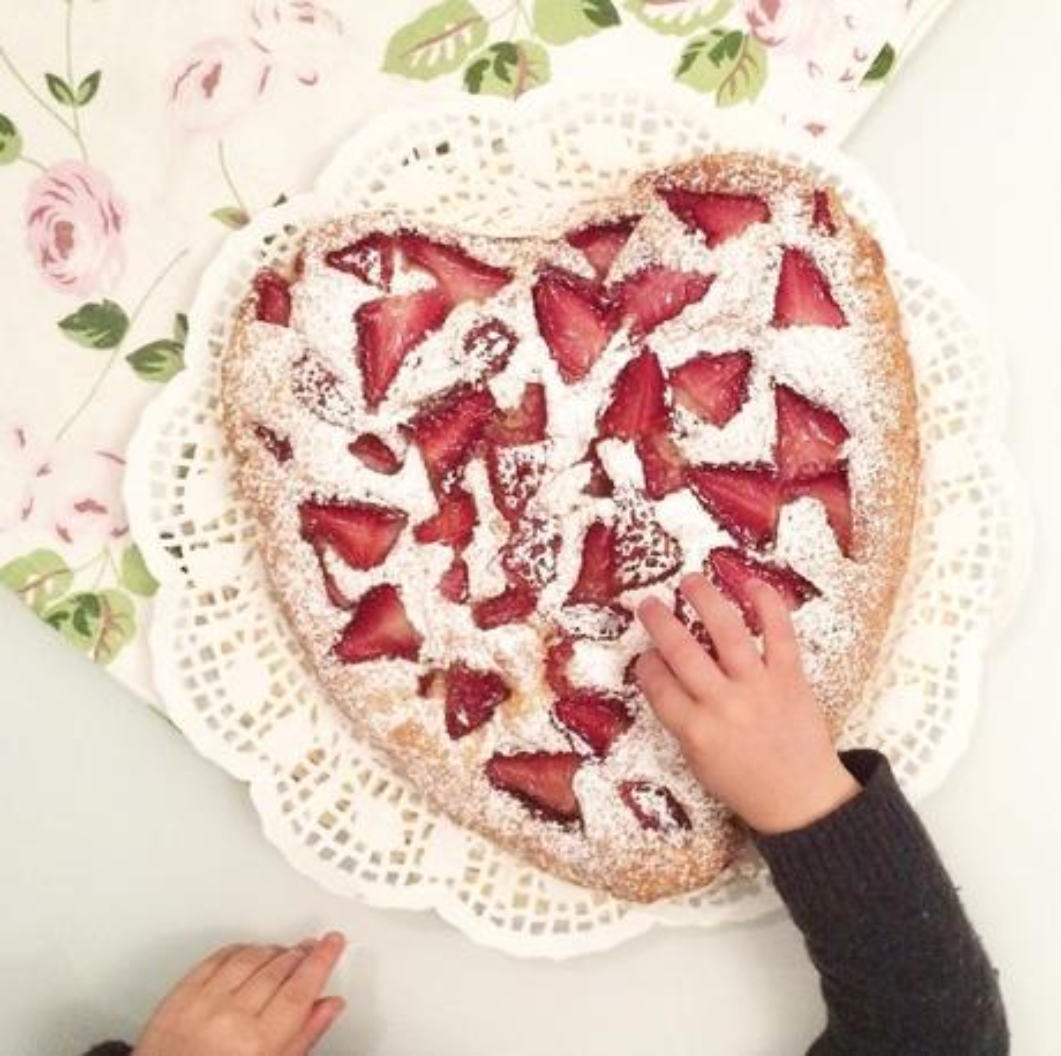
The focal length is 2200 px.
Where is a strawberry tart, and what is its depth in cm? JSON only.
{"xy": [577, 487], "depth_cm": 83.6}
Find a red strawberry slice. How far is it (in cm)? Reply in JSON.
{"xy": [393, 335], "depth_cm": 84.3}
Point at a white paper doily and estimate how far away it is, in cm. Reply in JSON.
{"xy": [264, 658], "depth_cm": 87.6}
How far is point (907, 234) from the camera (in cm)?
88.5
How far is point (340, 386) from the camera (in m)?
0.847
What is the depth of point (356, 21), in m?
0.888
